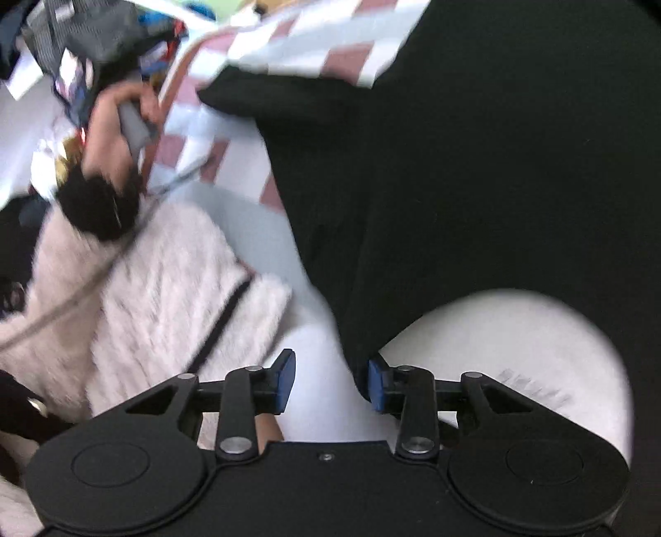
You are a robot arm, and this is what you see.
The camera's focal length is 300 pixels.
the point at [337, 50] depth	30 centimetres
the point at [564, 353] vs the black garment located at [474, 174] closest	The point at [564, 353]
distance camera to the point at [530, 336]	14 centimetres
